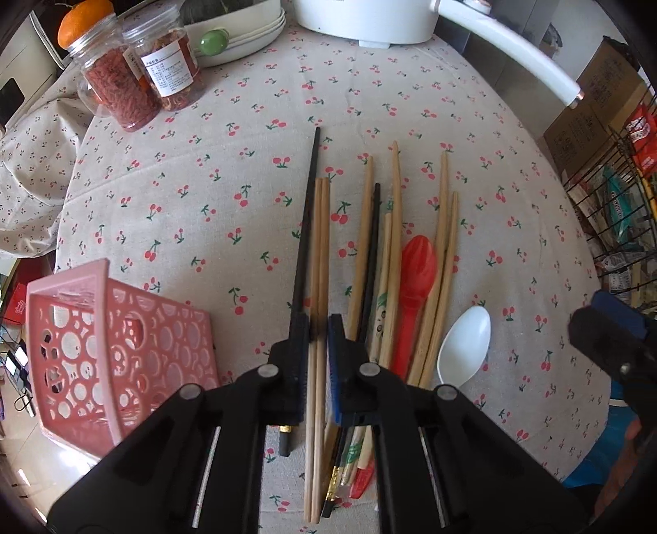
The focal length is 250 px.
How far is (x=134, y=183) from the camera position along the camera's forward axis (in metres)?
0.186

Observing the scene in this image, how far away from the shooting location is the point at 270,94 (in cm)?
21.2

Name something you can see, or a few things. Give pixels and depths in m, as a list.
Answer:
- black chopstick [306,230]: 0.169 m
- desk [410,102]: 0.210 m
- pink basket [120,349]: 0.063 m

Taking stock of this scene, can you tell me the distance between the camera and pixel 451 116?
20.6cm

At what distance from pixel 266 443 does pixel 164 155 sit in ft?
0.829

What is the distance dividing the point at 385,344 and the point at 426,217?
97 millimetres

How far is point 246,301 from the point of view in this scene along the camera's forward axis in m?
0.158

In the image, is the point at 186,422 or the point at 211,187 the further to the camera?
the point at 211,187

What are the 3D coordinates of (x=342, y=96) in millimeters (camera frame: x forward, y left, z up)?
(210, -24, 158)

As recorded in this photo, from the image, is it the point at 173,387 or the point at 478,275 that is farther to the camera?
the point at 478,275

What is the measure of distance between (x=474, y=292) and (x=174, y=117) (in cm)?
32.4

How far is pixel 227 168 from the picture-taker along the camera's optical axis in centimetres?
18.7

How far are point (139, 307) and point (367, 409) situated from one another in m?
0.092

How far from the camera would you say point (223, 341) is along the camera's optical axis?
0.491 feet

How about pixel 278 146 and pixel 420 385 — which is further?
pixel 278 146

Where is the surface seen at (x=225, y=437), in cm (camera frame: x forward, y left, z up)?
(4.7, 2.2, -4.3)

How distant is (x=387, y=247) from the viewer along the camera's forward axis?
0.524 feet

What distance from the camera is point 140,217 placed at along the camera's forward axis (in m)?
0.176
